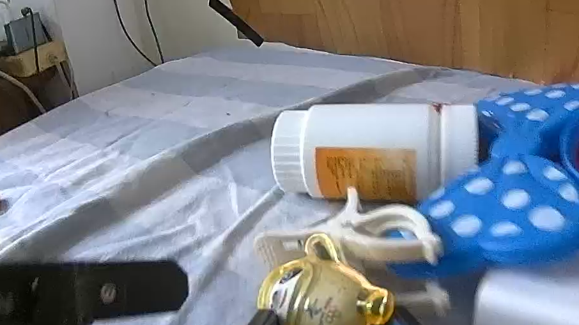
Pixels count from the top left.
Query: Which half, top or bottom, does the white bottle at (393, 152) occupy after the frame is given a three-quarter turn clockwise?
[A] top
[B] bottom
Result: [A] top
Query: Were the photo printed and hung upside down on a wall, which of the white bottle at (393, 152) or the yellow toy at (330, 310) would be seen nearer the ceiling?
[A] the white bottle
[B] the yellow toy
Result: [B] the yellow toy
Query: If the photo were a map with north at the top, would the white bottle at (393, 152) be south of the yellow toy?
[A] yes
[B] no
Result: [B] no
